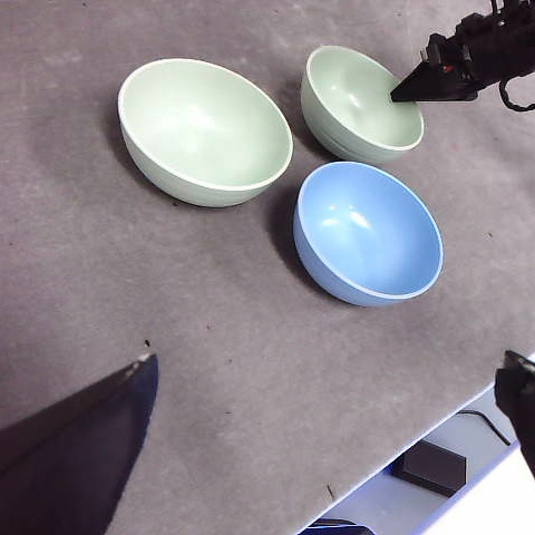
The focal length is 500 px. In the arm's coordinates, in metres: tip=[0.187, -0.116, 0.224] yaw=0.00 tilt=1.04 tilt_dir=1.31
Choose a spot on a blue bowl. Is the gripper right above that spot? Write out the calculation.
Blue bowl: at (368, 239)
Where the gripper would land: (180, 520)
Gap right in the picture ≈ 0.132 m
Gap up in the picture ≈ 0.245 m
Picture right, in the arm's axes = (cos(yaw), sin(yaw)) = (cos(0.00), sin(0.00)) = (1.000, 0.000)
Picture up, in the arm's axes = (-sin(yaw), cos(yaw)) = (0.000, 1.000)
Move = gap right · picture right + gap up · picture up = 0.132 · (1.000, 0.000) + 0.245 · (0.000, 1.000) = (0.132, 0.245) m
Target = tip + move = (0.187, -0.116) + (0.132, 0.245) = (0.319, 0.129) m
Length of the move = √(0.132² + 0.245²) = 0.278 m
Lined up (within 0.02 m)? 0.278 ≥ 0.02, so no
